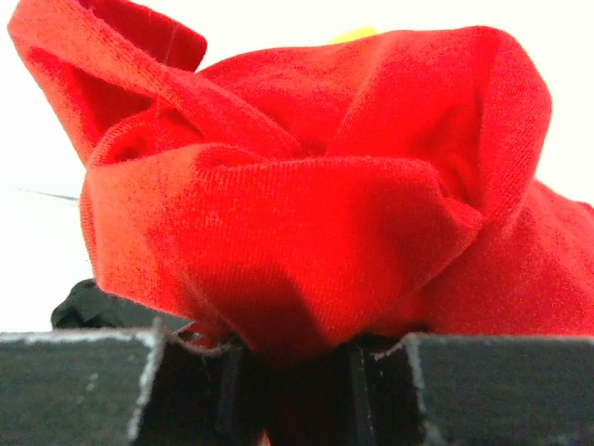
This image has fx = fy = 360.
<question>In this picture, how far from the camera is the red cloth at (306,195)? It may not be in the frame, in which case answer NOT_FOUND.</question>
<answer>Roughly 0.071 metres.</answer>
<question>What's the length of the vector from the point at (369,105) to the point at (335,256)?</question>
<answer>Roughly 0.051 metres.</answer>
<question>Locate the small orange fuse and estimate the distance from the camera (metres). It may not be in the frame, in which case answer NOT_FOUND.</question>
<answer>NOT_FOUND</answer>
